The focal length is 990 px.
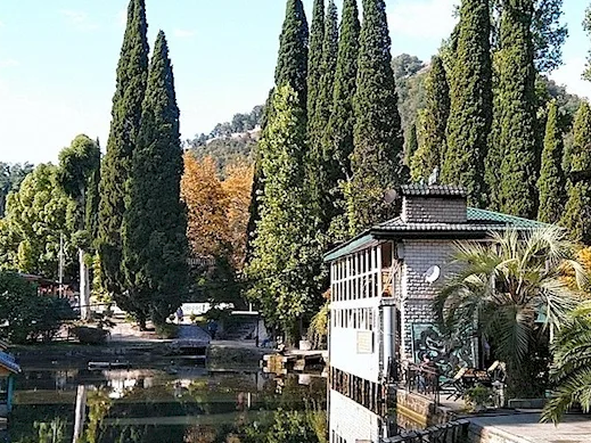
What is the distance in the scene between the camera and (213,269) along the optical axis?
51.9m

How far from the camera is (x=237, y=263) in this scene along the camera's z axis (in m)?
56.6

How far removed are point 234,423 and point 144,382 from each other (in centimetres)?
1119

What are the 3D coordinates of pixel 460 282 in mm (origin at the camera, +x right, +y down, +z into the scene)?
(3111, 1158, 18544)

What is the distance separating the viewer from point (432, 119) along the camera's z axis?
138 ft

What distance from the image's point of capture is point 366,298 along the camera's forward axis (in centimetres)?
2610

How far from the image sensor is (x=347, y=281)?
29644 mm

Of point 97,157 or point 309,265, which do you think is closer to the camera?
point 309,265

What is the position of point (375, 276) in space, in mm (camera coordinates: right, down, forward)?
(2018, 1381, 24968)

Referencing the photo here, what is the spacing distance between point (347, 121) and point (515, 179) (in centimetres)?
734

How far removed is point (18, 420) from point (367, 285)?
953cm

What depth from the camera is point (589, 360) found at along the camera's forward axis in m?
15.5

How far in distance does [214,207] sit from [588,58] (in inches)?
994

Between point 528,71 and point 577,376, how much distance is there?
24.7m

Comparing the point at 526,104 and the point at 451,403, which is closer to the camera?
the point at 451,403

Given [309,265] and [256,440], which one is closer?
[256,440]

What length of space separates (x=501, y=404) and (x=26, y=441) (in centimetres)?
881

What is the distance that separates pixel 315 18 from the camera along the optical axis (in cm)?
4602

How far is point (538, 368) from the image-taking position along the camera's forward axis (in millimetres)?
18591

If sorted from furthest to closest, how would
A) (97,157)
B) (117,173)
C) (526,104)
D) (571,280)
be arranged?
(97,157) > (117,173) > (526,104) > (571,280)

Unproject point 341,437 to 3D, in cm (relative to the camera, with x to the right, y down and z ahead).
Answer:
(88, 416, 1902)

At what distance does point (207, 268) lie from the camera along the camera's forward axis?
174 ft

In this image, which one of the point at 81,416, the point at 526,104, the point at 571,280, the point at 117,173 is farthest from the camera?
the point at 117,173
